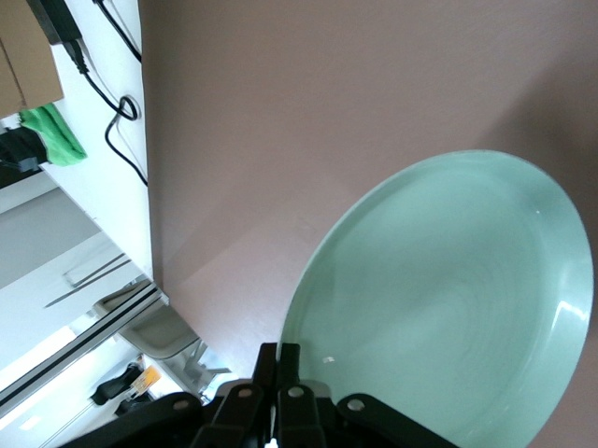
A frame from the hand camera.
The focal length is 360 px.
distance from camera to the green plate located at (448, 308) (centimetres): 19
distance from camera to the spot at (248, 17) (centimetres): 30
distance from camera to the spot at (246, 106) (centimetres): 36
